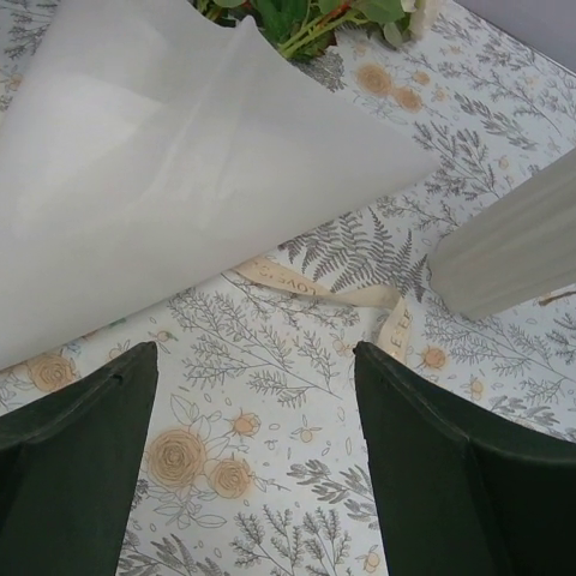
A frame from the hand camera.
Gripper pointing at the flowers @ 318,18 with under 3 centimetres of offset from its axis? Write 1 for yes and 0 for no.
0
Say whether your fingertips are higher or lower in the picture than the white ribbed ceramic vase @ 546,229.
lower
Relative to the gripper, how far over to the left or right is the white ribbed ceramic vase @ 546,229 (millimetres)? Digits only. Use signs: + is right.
186
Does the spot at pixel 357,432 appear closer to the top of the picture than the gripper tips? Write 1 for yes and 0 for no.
0
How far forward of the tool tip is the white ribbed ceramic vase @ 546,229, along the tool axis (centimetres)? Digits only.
14.4
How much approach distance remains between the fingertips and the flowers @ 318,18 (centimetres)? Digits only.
40.8
